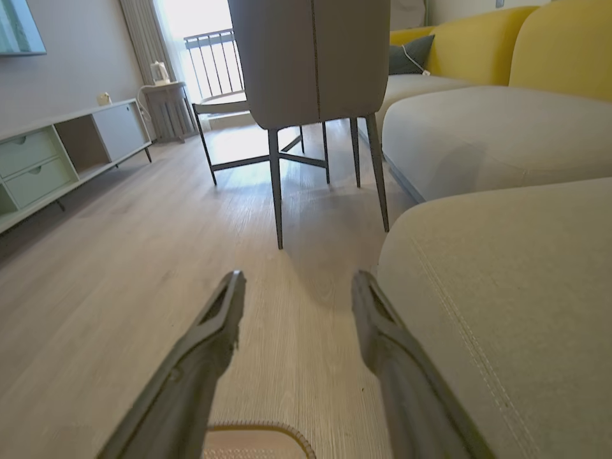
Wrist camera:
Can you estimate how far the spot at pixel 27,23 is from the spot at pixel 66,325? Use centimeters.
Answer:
Looks like 241.5 centimetres.
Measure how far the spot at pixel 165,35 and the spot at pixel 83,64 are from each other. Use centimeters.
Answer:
That's roughly 102.7 centimetres.
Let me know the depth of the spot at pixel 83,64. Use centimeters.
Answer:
Somewhere near 262.7 centimetres.
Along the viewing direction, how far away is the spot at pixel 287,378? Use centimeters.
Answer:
Close to 66.3 centimetres.
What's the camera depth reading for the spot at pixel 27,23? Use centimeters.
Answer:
Roughly 206.7 centimetres from the viewpoint.
